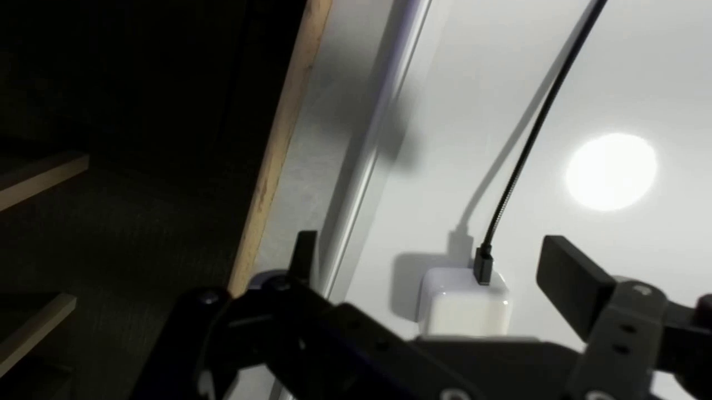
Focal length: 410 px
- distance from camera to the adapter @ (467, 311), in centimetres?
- 21.6 cm
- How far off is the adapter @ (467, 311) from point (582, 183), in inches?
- 3.6 in
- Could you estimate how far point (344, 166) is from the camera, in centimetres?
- 23.0 cm
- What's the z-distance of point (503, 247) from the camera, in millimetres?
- 232 mm
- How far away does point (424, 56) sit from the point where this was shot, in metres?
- 0.197 m
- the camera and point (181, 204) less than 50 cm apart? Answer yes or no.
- no
